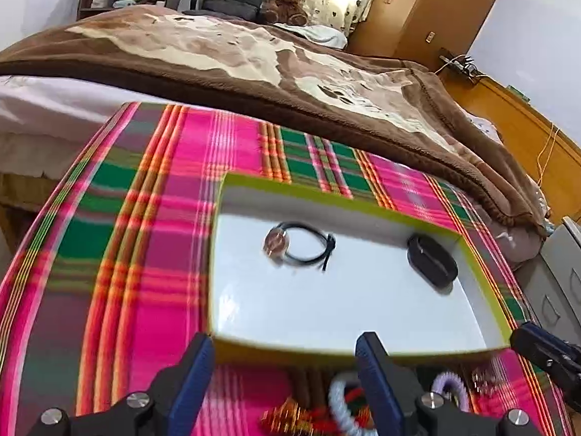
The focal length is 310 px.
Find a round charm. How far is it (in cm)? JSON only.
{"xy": [275, 245], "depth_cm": 23.9}
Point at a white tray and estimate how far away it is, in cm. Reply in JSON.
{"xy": [269, 311], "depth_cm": 21.0}
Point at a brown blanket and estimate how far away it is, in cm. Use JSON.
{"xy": [390, 108], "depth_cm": 106.2}
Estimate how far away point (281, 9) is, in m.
1.81
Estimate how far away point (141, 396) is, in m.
0.07
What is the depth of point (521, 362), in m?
0.27
